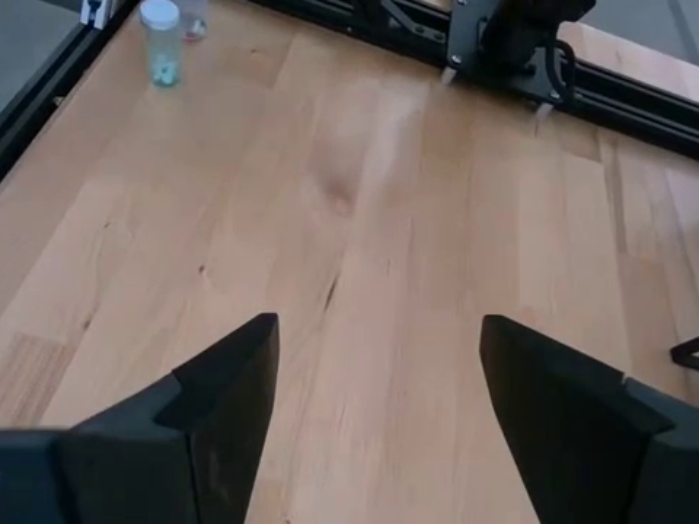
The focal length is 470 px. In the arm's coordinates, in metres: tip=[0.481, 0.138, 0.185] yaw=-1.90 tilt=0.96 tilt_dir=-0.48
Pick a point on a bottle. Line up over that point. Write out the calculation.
Bottle: at (165, 50)
Going straight down, the gripper lands at: (279, 475)
Offset right in the image ≈ -0.115 m
Offset up in the image ≈ 0.287 m
Image right, in the arm's axes = (cos(yaw), sin(yaw)) = (cos(-1.90), sin(-1.90)) = (-0.323, -0.946)
Image up, in the arm's axes = (-sin(yaw), cos(yaw)) = (0.946, -0.323)
Move = offset right × image right + offset up × image up = -0.115 × (-0.323, -0.946) + 0.287 × (0.946, -0.323) = (0.309, 0.016) m
New position = tip + move = (0.481, 0.138) + (0.309, 0.016) = (0.790, 0.154) m
Distance to move = √(0.309² + 0.016²) = 0.309 m
Already lined up (within 0.02 m)? 0.309 ≥ 0.02, so no
